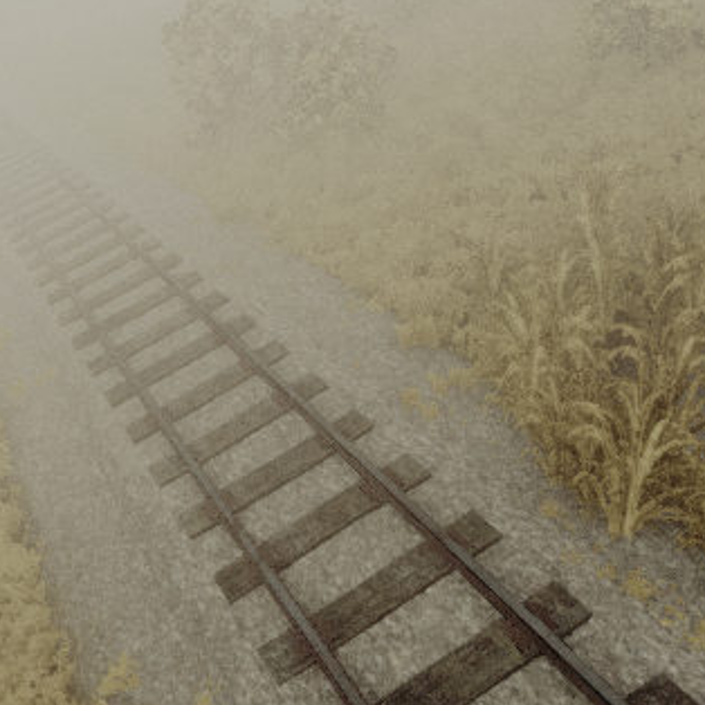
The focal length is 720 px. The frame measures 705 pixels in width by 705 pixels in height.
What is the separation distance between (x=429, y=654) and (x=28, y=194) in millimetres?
16881

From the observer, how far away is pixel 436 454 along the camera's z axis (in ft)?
26.5

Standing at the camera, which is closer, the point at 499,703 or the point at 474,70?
the point at 499,703

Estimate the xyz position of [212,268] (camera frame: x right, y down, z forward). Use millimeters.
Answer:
(-2560, -1495, 12649)

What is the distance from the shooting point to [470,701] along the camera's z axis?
5867mm

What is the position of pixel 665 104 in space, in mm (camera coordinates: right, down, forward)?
(5113, -4173, 13686)

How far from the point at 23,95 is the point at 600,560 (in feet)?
102

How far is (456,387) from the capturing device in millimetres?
9087

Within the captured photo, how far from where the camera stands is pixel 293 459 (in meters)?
8.35

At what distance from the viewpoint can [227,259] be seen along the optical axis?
1302 cm

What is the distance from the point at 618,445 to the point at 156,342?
6.96 meters

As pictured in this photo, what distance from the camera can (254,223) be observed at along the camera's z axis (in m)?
14.3

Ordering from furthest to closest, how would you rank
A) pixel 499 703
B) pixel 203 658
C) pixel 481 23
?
pixel 481 23 → pixel 203 658 → pixel 499 703

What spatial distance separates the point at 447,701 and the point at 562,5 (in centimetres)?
1809

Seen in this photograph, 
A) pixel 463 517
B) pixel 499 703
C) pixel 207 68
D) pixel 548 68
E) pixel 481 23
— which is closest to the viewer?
pixel 499 703

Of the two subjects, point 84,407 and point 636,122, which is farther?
point 636,122

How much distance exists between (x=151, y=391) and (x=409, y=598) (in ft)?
16.8

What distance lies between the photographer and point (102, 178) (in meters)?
17.9

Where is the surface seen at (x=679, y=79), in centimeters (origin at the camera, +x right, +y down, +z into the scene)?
(568, -489, 1465)

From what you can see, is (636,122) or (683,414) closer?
(683,414)

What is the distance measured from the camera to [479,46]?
60.9 feet

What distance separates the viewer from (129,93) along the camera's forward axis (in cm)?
2401
